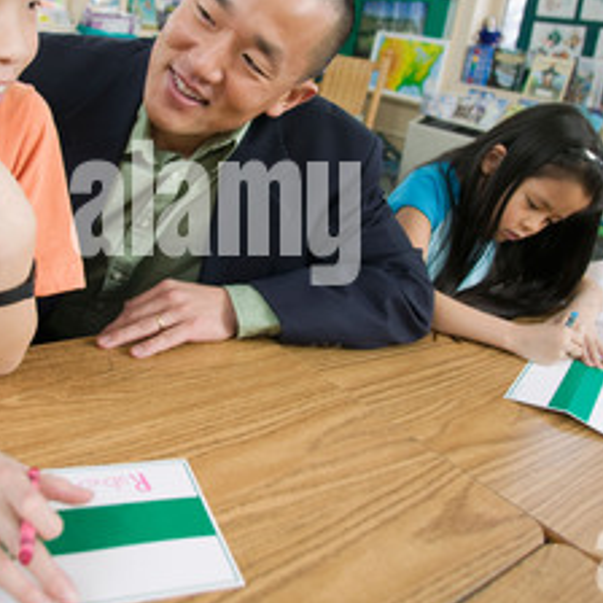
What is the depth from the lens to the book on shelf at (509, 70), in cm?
450.0
